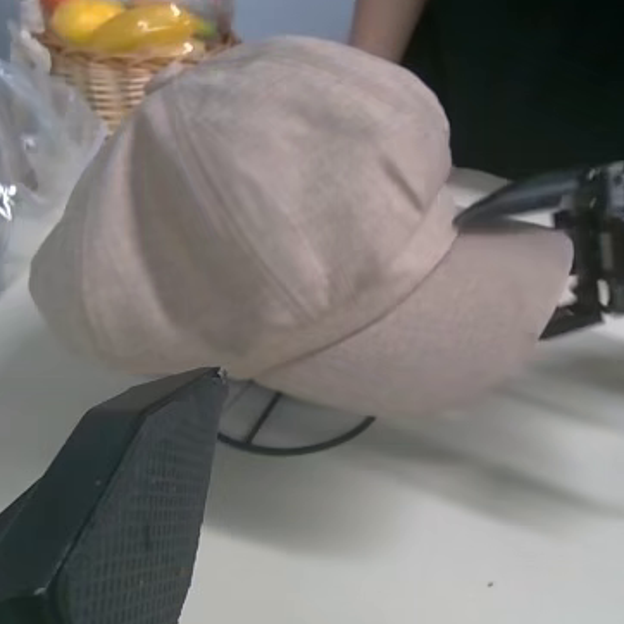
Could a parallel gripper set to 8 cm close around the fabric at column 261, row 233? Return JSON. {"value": false}
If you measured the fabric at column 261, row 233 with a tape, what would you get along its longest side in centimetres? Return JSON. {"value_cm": 20.7}
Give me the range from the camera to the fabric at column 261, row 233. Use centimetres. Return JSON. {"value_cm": 24.5}
